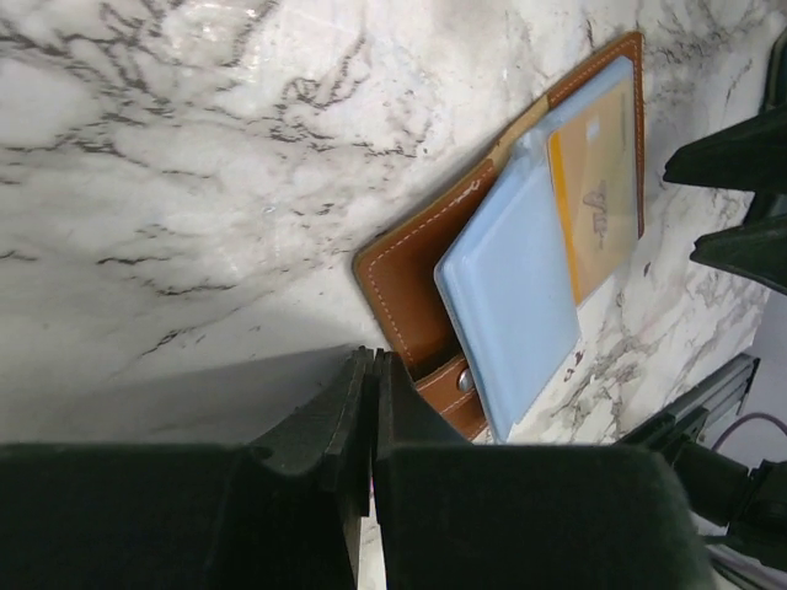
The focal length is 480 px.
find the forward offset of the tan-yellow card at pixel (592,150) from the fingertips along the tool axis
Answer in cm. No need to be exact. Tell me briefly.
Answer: Approx. 9 centimetres.
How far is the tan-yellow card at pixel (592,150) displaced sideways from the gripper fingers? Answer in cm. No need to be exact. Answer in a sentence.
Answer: My estimate is 8 centimetres right.
